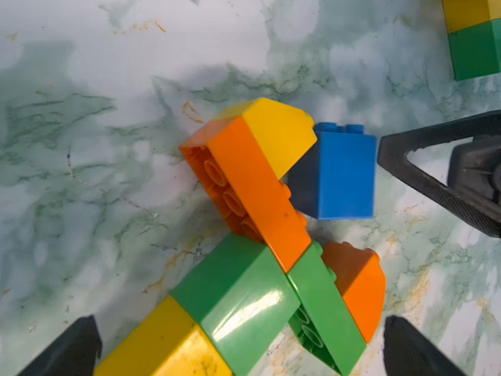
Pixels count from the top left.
How far must the arm move sideways so the gripper is aligned with the blue brick at column 330, row 181?
It comes to 4.6 cm to the right.
what correction lines the end effector up with the orange oblong brick at column 224, row 154? horizontal and vertical
Roughly 0.4 cm to the left and 2.8 cm up.
Which way and how far, horizontally and vertically, to line the fingers up with the green brick at column 482, row 43?
Just 19.6 cm to the right and 4.2 cm up.
Along the approach axis only, how far from the fingertips to the green brick at column 482, row 43?
Around 20.3 cm to go.
How far is it, along the gripper's heading, from the fingertips to the blue brick at column 330, row 181?
7.0 cm forward.
